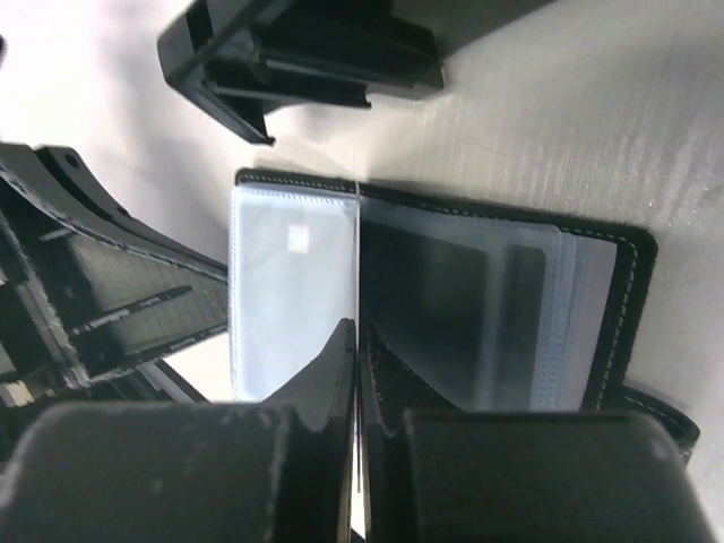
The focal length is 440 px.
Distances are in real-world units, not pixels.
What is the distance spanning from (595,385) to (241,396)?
0.14 m

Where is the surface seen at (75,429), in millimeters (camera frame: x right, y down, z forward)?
(-22, 11, 33)

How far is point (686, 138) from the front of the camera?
9.6 cm

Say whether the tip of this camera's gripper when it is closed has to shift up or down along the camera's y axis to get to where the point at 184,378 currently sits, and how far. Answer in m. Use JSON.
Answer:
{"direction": "down", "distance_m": 0.047}

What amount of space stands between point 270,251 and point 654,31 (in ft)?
0.43

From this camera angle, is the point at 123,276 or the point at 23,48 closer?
the point at 123,276

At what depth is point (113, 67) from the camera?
0.877 feet

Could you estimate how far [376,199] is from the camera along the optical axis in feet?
0.51

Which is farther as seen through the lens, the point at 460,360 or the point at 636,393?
the point at 460,360

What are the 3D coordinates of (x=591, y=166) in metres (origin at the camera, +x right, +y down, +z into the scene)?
(0.057, -0.028, 0.110)

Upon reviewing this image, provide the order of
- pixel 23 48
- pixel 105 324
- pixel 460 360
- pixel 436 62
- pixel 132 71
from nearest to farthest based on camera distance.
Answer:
pixel 436 62, pixel 460 360, pixel 105 324, pixel 132 71, pixel 23 48

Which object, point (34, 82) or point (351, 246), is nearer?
point (351, 246)

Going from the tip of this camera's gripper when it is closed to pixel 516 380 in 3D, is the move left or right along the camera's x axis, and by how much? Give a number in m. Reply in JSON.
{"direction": "right", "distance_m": 0.048}

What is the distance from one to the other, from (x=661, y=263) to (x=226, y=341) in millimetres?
202

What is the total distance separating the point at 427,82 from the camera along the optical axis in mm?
118

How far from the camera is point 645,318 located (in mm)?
108

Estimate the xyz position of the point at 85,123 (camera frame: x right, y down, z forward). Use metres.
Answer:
(-0.200, -0.110, 0.314)

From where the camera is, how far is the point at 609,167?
10.7 cm

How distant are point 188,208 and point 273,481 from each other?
23.7 centimetres

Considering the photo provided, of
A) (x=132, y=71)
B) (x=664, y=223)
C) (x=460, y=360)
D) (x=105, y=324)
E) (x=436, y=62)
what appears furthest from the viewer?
(x=132, y=71)

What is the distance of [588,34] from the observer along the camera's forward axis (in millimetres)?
104

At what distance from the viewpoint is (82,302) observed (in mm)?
178

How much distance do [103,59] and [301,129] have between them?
0.19m

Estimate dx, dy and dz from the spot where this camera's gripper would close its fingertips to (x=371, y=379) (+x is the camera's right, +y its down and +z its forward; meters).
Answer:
(0.003, 0.004, -0.058)

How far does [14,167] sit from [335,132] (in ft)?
0.39

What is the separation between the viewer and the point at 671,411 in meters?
0.11

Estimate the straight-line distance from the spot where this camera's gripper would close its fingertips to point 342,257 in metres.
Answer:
0.03
